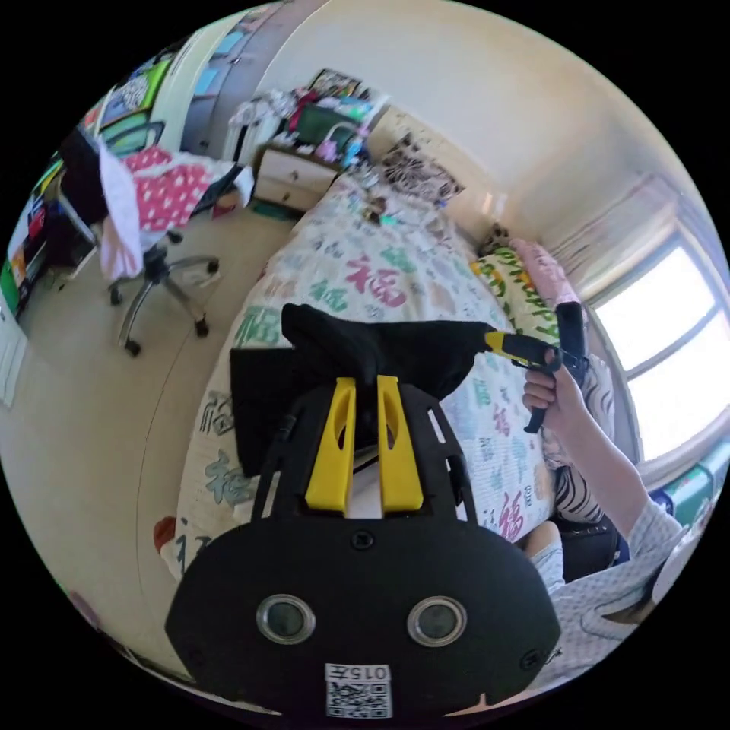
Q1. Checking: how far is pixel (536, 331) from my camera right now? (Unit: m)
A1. 1.14m

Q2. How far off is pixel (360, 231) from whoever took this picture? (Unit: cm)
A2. 81cm

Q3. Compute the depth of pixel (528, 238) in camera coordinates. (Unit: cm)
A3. 160cm

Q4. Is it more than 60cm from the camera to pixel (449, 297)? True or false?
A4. true

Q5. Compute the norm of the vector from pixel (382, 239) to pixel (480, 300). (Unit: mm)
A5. 675mm

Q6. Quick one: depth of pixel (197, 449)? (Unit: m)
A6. 0.28m

